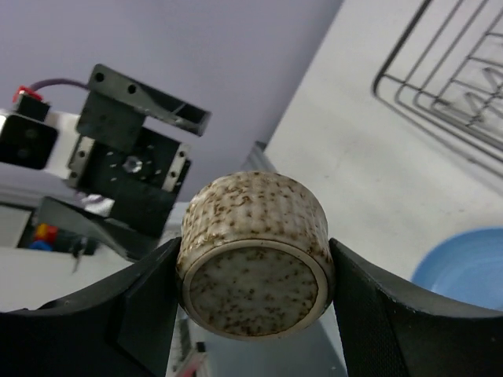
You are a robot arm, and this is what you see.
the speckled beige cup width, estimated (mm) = 56
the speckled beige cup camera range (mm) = 112
